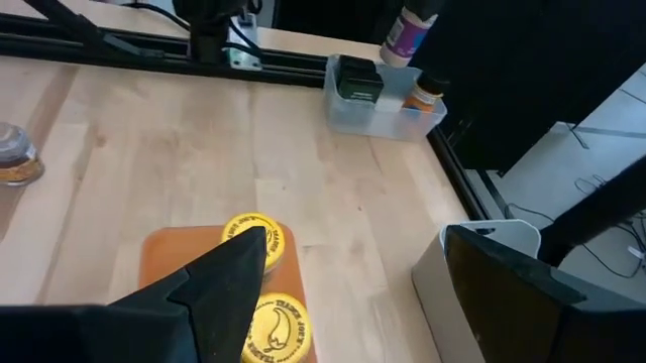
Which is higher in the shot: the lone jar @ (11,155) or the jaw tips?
In the shot, the lone jar @ (11,155) appears higher than the jaw tips.
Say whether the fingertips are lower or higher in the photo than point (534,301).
The fingertips are higher in the photo.
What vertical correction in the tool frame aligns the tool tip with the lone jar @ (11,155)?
Move the gripper 29 millimetres down.
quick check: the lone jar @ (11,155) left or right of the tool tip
Left, that's it.
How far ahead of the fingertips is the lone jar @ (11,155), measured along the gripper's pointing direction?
Close to 203 millimetres.
